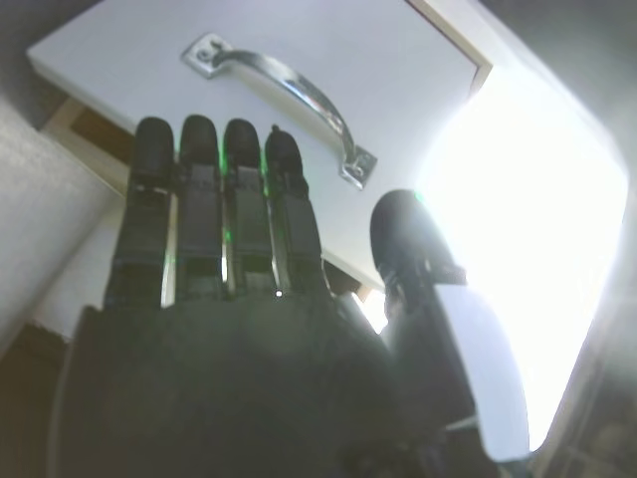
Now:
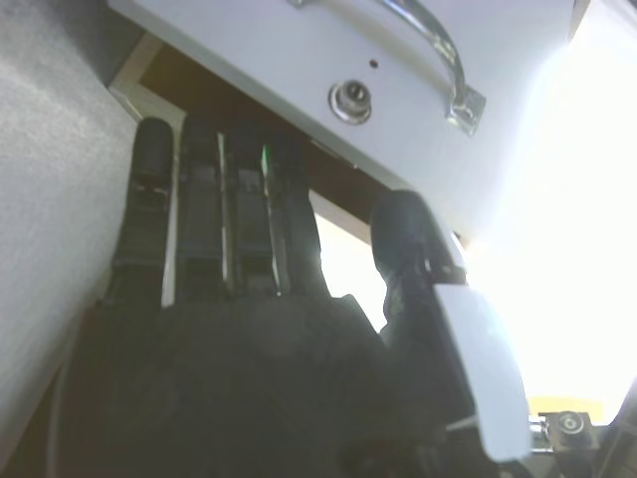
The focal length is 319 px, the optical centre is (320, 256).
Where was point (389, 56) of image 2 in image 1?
[290, 121]
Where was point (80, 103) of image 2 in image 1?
[9, 144]
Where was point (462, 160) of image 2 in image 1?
[352, 212]
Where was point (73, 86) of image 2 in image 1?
[2, 131]
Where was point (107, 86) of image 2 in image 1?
[39, 129]
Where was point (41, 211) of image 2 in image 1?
out of view
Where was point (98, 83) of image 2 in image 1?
[28, 127]
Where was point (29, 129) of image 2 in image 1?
out of view
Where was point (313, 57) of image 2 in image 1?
[218, 121]
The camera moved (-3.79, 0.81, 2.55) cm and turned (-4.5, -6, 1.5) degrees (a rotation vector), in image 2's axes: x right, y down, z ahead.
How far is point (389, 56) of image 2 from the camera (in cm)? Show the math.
In image 1: (290, 121)
Lens distortion: small
With the camera's turn undone = (290, 121) rotated by (4.5, 6, -1.5) degrees = (319, 92)
Parallax in x = 319 − 389 = -70 px
Pixels from centre = 319 − 320 = -1 px
Depth = (focal length × move right − pixels from centre × move ahead) ÷ parallax = (319 × (-3.79) − (-1) × 2.55) ÷ (-70) = (-1209.01 − (-2.55)) ÷ (-70) = -1206.46 ÷ (-70) = 17.2 cm
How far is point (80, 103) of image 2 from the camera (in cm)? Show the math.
In image 1: (9, 144)
Lens distortion: too large to triangulate
Depth by eye ≈ 17.4 cm
